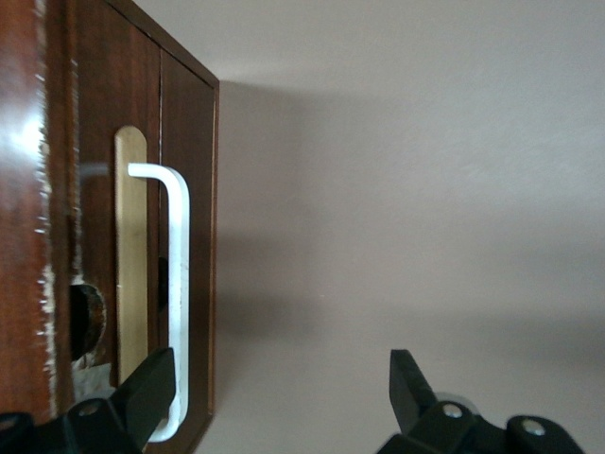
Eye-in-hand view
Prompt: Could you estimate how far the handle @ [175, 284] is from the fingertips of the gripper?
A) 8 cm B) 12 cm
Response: A)

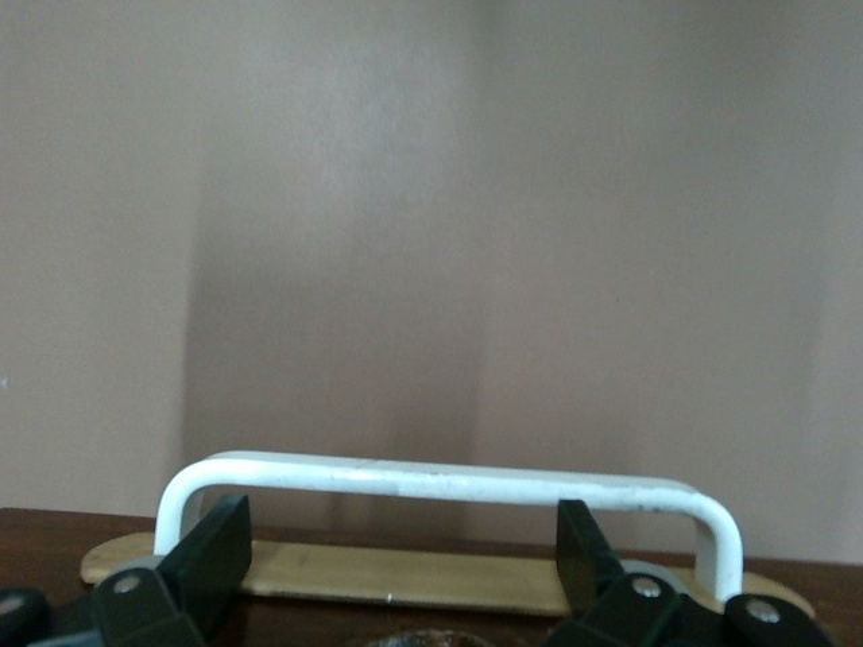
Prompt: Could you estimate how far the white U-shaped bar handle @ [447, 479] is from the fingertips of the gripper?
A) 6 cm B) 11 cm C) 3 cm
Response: C)

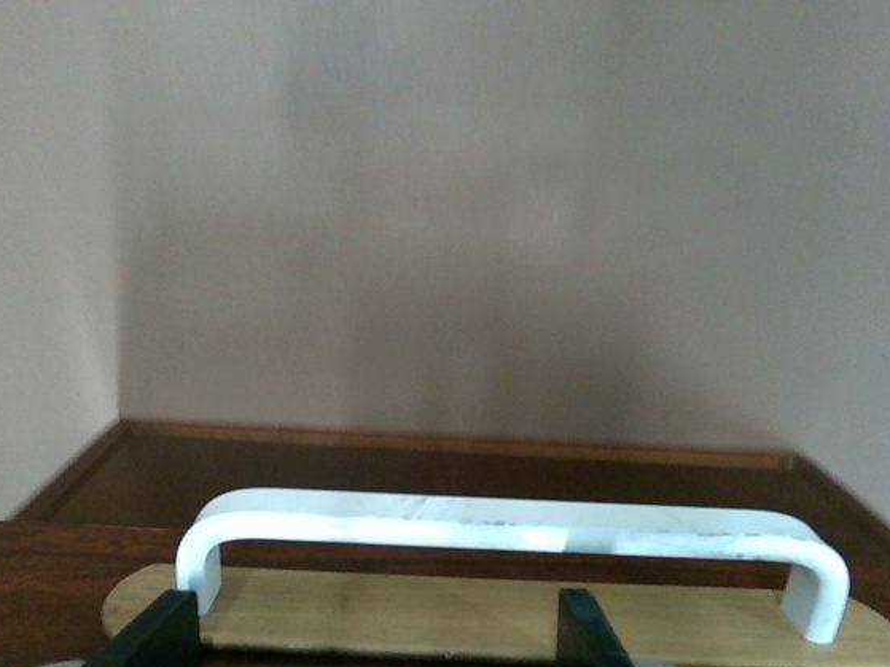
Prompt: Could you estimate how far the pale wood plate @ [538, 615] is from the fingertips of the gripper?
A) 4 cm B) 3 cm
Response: A)

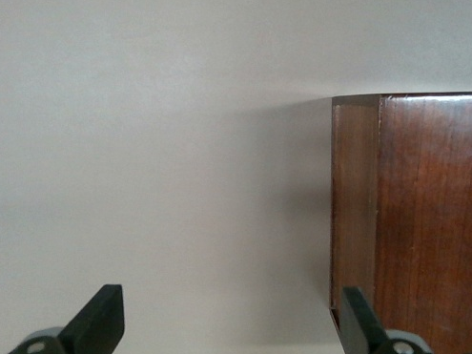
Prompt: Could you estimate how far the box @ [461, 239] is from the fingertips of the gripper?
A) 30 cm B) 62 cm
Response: A)

